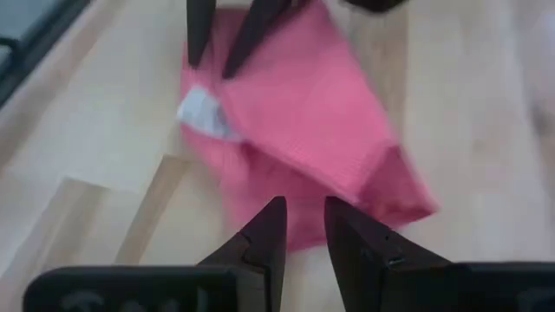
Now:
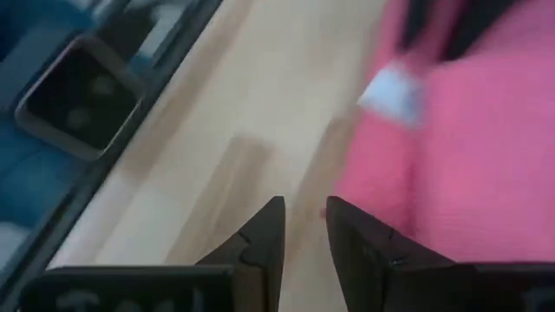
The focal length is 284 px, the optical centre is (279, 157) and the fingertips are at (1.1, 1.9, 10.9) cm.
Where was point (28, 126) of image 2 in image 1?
out of view
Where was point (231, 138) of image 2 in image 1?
[60, 182]
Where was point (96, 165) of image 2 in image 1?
out of view
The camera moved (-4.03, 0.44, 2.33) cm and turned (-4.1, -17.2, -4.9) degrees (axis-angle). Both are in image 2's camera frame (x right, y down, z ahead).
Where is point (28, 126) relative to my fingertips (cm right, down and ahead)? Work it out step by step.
In image 1: out of view, so can't triangulate
Depth by eye ≈ 10.6 cm
Right of the camera = (x - centre x) × depth / focal length = (28 - 279) × 10.6 / 284 = -9.4 cm
Down from the camera = (y - centre y) × depth / focal length = (126 - 157) × 10.6 / 284 = -1.2 cm
Offset = (right, down, depth) - fingertips = (-9.4, -1.2, 10.6) - (1.1, 1.9, 10.9) = (-10.5, -3.1, -0.3) cm
Would the fingertips close on that exact spot? no
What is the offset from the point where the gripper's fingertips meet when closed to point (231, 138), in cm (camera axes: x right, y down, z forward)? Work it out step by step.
In image 1: (60, 182)
Lens distortion: small
With the camera's turn undone = (60, 182) rotated by (4.1, 17.2, 4.9) degrees = (173, 147)
Shift in x = 173 - 231 = -58 px
Pixels from centre = 173 - 279 = -106 px
Depth = (focal length × move right - pixels from centre × move ahead) / shift = (284 × (-4.03) - (-106) × 2.33) / (-58) = (-1144.52 - (-246.98)) / (-58) = -897.54 / (-58) = 15.5 cm
Right of the camera = (x - centre x) × depth / focal length = (231 - 279) × 15.5 / 284 = -2.6 cm
Down from the camera = (y - centre y) × depth / focal length = (138 - 157) × 15.5 / 284 = -1.0 cm
Offset = (right, down, depth) - fingertips = (-2.6, -1.0, 15.5) - (1.1, 1.9, 10.9) = (-3.7, -2.9, 4.6) cm
Would the fingertips close on that exact spot? no
